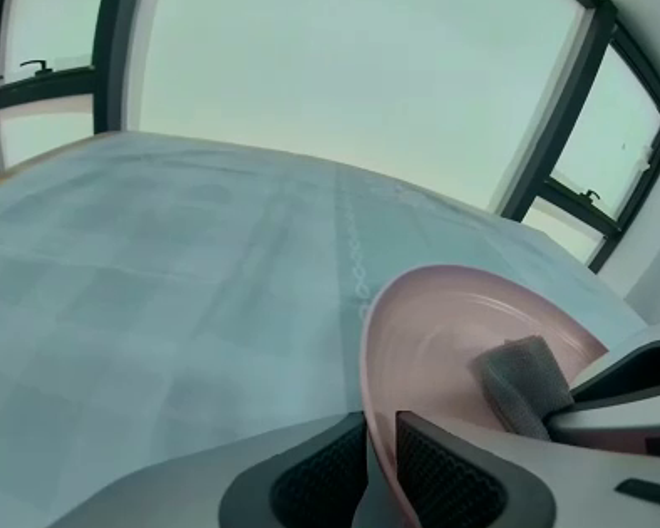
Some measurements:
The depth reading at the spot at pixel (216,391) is 11.3 cm.
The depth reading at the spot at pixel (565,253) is 52.3 cm.
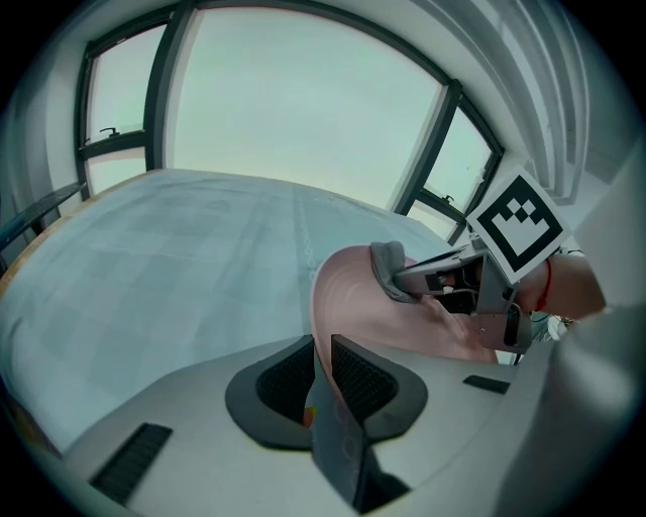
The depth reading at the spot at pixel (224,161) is 70.6 cm.
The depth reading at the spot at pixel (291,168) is 80.6 cm.
